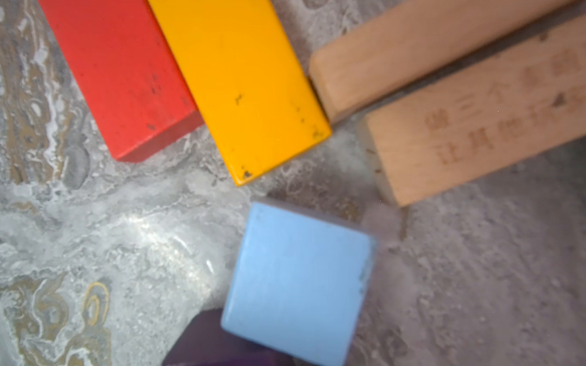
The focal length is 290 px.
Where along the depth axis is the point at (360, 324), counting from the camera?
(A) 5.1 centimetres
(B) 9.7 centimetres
B
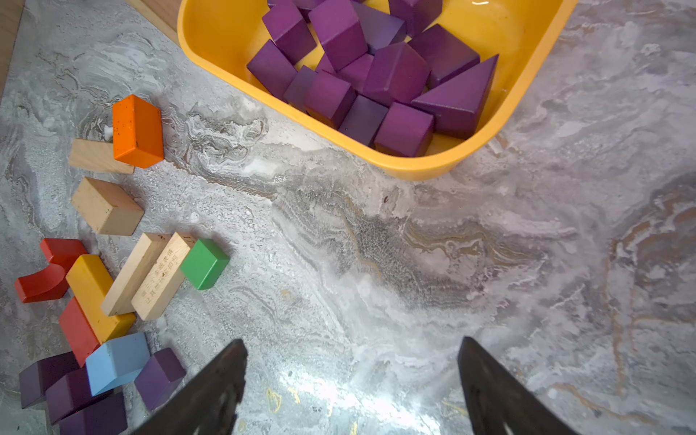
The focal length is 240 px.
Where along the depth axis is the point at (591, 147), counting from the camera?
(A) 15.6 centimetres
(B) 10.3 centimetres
A
